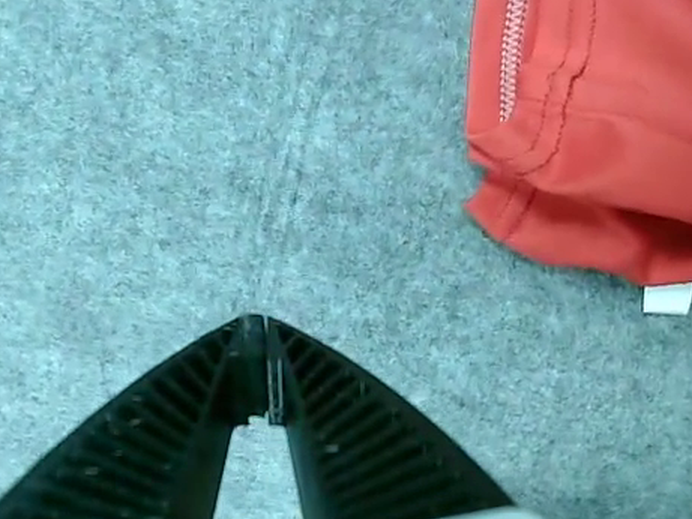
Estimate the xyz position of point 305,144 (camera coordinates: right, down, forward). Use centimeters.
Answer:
(-1.4, -4.0, 23.8)

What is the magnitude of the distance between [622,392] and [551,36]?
0.398ft

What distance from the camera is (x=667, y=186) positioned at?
0.208 metres

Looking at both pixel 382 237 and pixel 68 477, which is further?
pixel 382 237

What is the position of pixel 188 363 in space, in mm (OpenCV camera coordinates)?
(-27, 18, 116)

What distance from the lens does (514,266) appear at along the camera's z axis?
0.240 metres

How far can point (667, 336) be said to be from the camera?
241mm

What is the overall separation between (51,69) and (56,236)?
0.200ft

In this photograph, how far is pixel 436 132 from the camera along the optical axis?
0.236 m

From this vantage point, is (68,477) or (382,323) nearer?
(68,477)

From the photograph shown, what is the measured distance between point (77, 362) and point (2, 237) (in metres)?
0.055

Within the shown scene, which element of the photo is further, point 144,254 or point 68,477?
point 144,254

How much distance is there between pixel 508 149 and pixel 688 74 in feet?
0.183

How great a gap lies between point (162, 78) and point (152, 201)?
1.75 inches

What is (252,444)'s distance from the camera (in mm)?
252

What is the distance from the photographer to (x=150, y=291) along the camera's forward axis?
0.247m

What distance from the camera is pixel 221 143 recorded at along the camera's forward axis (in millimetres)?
239

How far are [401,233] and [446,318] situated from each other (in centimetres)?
3.4

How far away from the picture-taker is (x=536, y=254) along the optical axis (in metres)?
0.232

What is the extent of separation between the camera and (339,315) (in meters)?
0.244

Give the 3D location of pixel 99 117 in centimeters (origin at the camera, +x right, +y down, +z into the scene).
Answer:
(-8.9, -5.1, 24.0)
